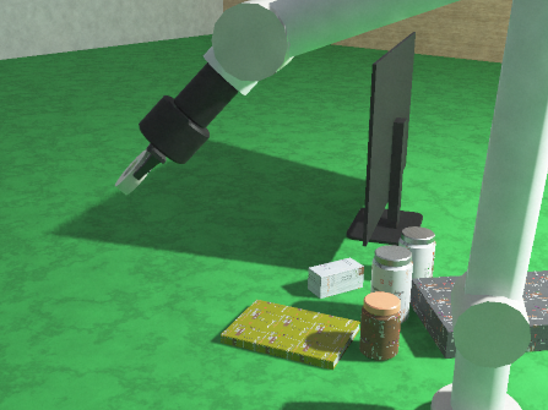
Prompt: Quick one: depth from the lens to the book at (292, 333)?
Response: It's roughly 4.1 ft from the lens.

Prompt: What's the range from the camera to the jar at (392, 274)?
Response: 4.1 ft from the camera.

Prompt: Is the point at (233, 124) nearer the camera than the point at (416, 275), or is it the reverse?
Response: The point at (416, 275) is in front.

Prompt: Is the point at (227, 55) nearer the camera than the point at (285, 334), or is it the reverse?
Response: The point at (227, 55), I think.

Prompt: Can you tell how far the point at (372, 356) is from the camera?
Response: Close to 3.9 ft.

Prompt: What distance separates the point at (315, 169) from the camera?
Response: I'd say 7.3 ft.

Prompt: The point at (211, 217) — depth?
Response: Looks like 6.0 ft.

